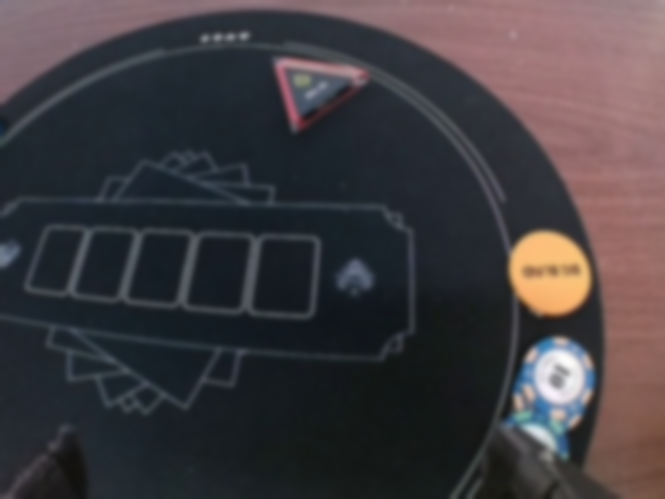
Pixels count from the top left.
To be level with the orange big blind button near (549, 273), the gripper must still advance 129 millimeters.
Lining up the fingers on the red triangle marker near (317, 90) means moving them 21 millimeters right and 37 millimeters up.
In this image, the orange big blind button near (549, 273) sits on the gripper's right.
